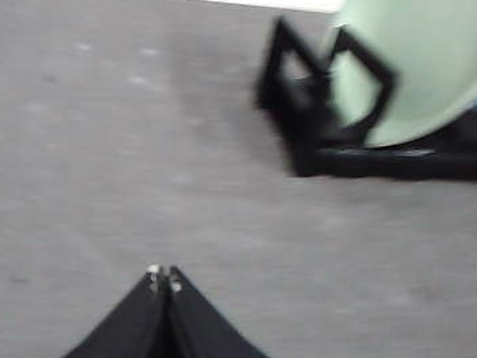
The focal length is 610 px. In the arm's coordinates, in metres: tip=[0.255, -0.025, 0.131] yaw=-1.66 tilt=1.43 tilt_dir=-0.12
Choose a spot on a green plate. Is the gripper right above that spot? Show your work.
Green plate: at (444, 8)
Spot straight below the gripper: below the image
Offset right in the image ≈ 0.209 m
Offset up in the image ≈ 0.347 m
Image right, in the arm's axes = (cos(yaw), sin(yaw)) = (cos(-1.66), sin(-1.66)) = (-0.089, -0.996)
Image up, in the arm's axes = (-sin(yaw), cos(yaw)) = (0.996, -0.089)
Move = offset right × image right + offset up × image up = 0.209 × (-0.089, -0.996) + 0.347 × (0.996, -0.089) = (0.327, -0.239) m
Goal = tip + move = (0.255, -0.025) + (0.327, -0.239) = (0.582, -0.264) m
Distance to move = √(0.327² + (-0.239)²) = 0.405 m
Lined up (within 0.02 m)? 0.405 ≥ 0.02, so no
